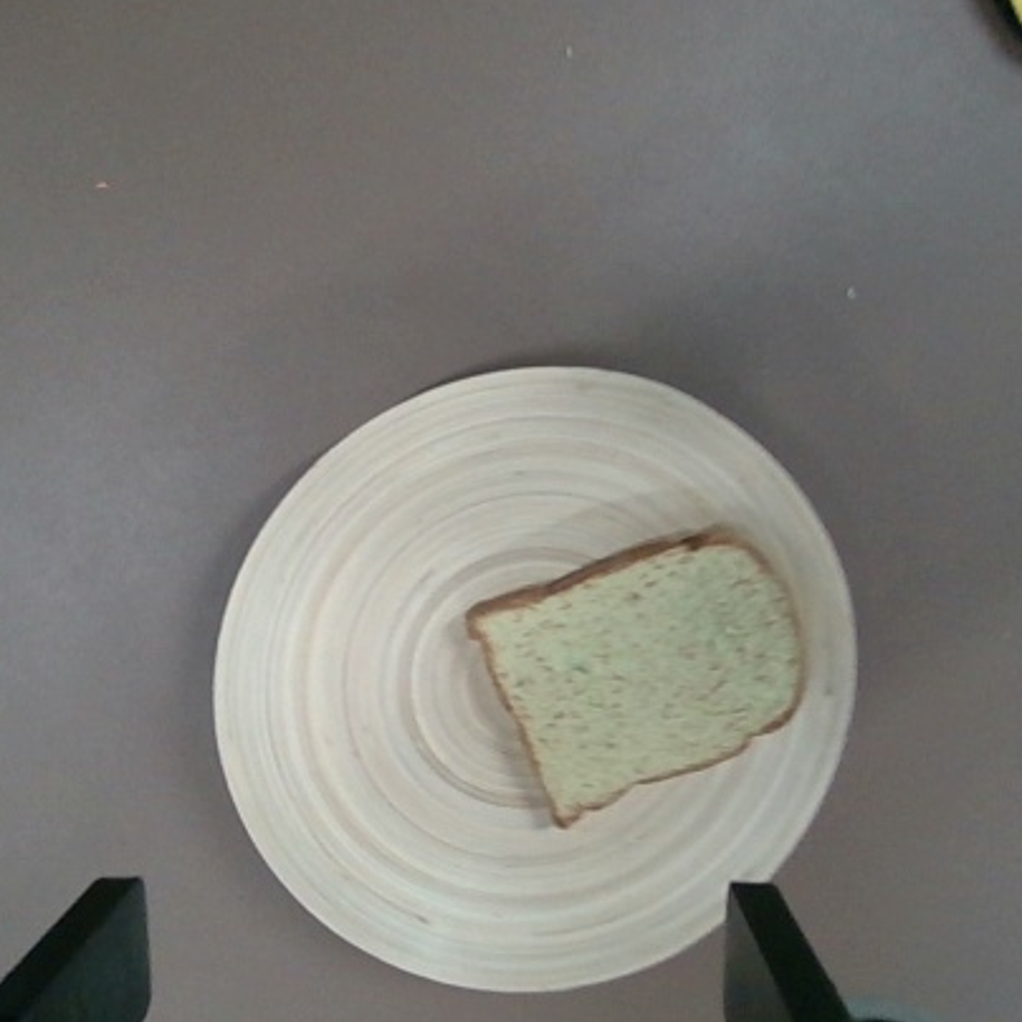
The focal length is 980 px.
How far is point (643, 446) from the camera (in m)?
0.46
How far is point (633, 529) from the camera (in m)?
0.47
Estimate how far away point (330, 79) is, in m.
0.44
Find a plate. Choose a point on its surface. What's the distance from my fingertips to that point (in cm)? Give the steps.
Where the fingertips would meet: pixel (437, 940), depth ≈ 16.4 cm
Plate: pixel (380, 780), depth ≈ 46.9 cm
Forward = object depth − fingertip depth = 46.9 − 16.4 = 30.5 cm
Right of the fingertips ≈ -4.6 cm
Down from the fingertips ≈ 3.8 cm
Total distance = √(forward² + right² + down²) = √(30.5² + (-4.6)² + 3.8²) = 31.1 cm
